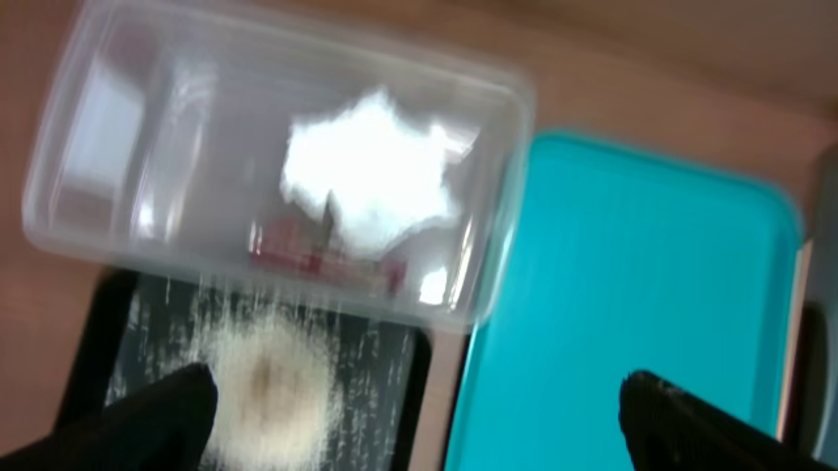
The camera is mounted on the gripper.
Relative to the gripper, the teal tray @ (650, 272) is on the right.
Counting only the direction the gripper points, the teal tray is ahead of the jaw tips by 287 mm.
